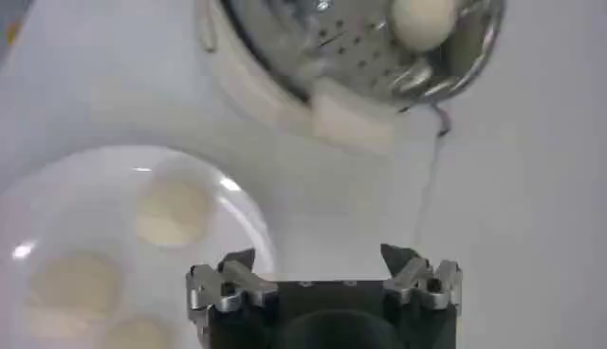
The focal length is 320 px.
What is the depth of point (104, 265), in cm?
34.2
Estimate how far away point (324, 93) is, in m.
0.25
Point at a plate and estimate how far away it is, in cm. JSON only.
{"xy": [68, 209], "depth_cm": 32.4}
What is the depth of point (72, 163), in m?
0.32
